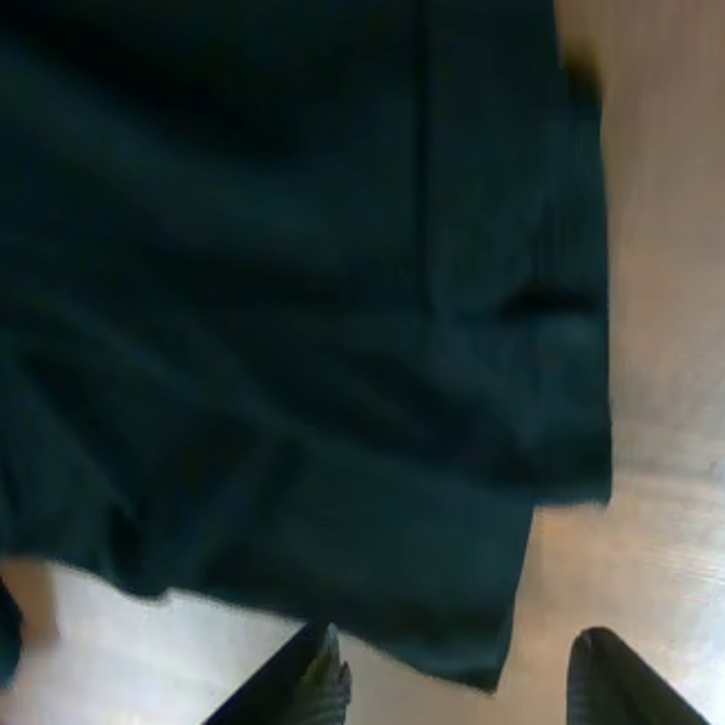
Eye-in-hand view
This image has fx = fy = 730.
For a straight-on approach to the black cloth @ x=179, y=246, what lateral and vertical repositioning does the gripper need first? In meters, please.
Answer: 0.095 meters left, 0.015 meters up
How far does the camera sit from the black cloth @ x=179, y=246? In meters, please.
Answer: about 0.247 meters
